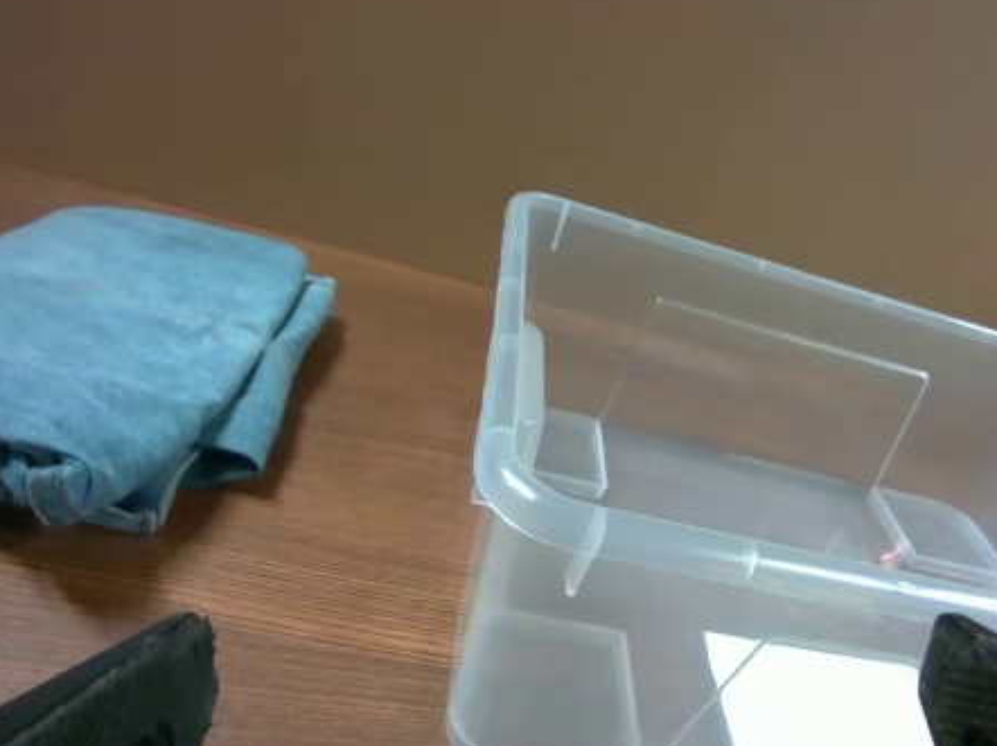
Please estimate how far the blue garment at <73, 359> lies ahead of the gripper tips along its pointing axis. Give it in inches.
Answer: 8.2
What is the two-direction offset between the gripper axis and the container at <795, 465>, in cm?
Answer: right: 14.9, then down: 19.2
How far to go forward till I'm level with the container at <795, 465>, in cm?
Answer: 35.5
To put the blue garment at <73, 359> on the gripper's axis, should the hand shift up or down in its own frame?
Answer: down
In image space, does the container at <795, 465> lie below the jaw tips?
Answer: no
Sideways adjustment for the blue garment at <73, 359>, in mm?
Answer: left: 211
